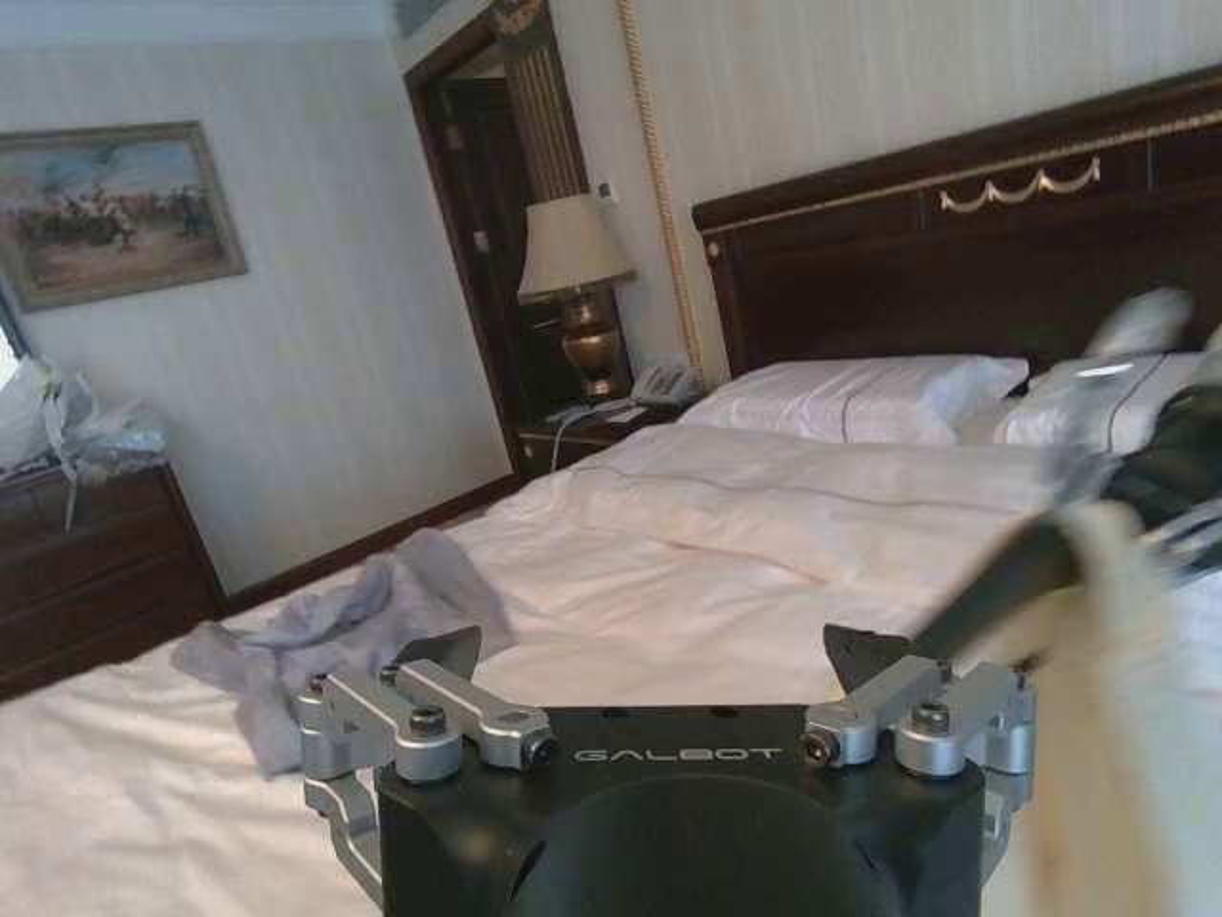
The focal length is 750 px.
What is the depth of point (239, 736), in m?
1.060
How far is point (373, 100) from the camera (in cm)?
352.9
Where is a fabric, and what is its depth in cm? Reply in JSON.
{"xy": [888, 400], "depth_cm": 173.8}
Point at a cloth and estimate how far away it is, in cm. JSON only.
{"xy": [422, 591], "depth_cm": 123.0}
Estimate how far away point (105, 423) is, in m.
2.580
